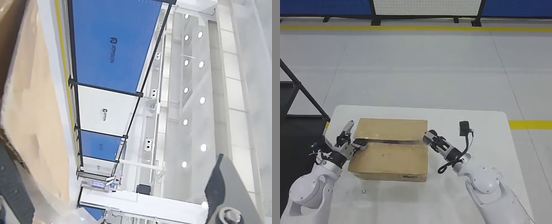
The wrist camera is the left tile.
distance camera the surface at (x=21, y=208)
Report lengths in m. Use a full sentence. Along the camera's viewing axis, the surface at (x=21, y=208) is 0.091 meters out.
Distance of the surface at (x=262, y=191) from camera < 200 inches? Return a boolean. false
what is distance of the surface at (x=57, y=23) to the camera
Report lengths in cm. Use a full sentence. The distance from the camera to the surface at (x=57, y=23) is 239.2 centimeters.
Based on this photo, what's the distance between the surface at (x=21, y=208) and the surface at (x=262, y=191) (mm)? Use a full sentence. Between the surface at (x=21, y=208) and the surface at (x=262, y=191), the distance is 7962 millimeters.
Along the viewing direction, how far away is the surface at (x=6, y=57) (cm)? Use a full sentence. The camera is separated from the surface at (x=6, y=57) by 12.9 centimeters.
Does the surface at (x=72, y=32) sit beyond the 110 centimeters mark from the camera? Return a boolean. true
